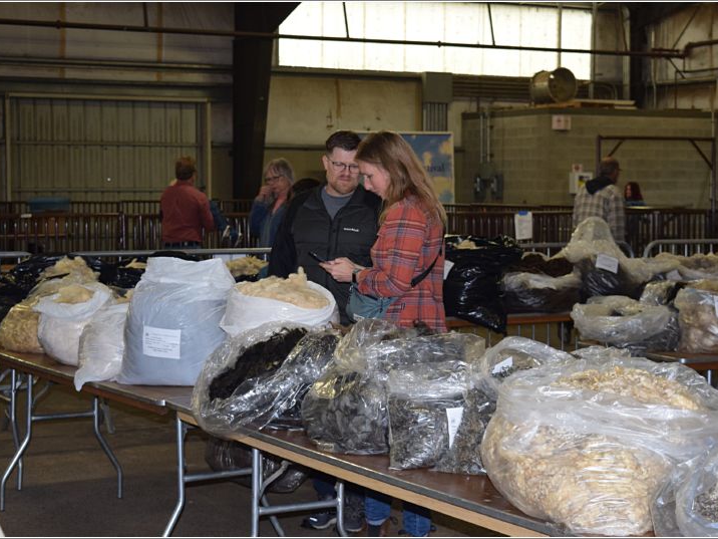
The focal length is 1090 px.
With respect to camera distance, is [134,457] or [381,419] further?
[134,457]

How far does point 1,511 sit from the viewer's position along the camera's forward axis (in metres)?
4.70

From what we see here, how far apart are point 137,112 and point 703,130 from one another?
800cm

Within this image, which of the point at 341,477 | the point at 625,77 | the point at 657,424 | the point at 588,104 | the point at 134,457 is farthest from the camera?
the point at 625,77

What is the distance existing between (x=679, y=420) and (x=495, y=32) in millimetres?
15222

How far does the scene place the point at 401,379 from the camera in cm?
256

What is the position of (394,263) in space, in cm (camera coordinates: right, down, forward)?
(11, -2, 343)

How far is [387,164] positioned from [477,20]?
1361 centimetres

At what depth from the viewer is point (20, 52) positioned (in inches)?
558

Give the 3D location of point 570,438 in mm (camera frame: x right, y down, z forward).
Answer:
(398, 318, 2061)

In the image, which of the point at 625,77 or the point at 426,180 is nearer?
the point at 426,180

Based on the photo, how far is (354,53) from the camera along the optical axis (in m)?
16.0

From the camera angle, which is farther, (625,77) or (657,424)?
(625,77)

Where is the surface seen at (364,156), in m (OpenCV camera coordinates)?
(0.02, -0.37, 3.54)

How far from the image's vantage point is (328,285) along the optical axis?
4.12 m

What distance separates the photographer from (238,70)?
1458 centimetres

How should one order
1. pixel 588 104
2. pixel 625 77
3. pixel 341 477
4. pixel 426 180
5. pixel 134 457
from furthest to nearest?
pixel 625 77, pixel 588 104, pixel 134 457, pixel 426 180, pixel 341 477

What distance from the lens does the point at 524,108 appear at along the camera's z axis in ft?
49.7

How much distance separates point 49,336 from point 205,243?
7577 millimetres

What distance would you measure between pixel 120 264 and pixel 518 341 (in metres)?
3.74

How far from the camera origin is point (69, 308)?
4.04 meters

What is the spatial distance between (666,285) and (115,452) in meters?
2.93

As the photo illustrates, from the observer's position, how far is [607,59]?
57.7 ft
